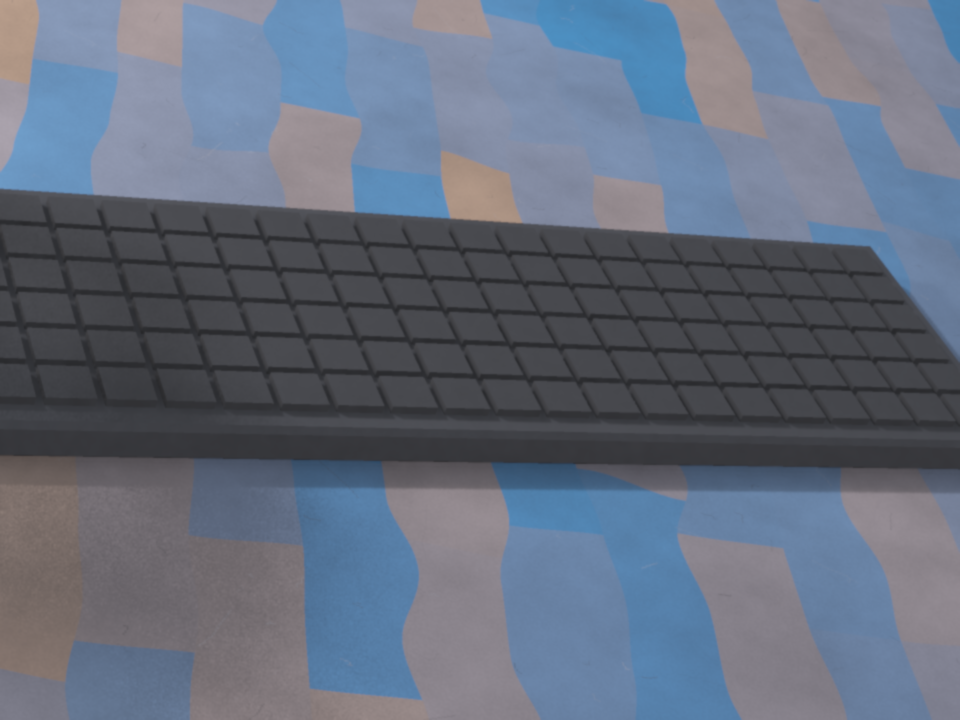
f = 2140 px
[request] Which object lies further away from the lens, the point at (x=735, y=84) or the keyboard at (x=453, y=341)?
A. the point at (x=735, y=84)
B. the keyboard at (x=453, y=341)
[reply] A
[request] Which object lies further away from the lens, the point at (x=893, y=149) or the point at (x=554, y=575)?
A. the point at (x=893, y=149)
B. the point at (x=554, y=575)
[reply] A
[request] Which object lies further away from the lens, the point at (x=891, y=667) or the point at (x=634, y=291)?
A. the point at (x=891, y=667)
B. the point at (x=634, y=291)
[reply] B
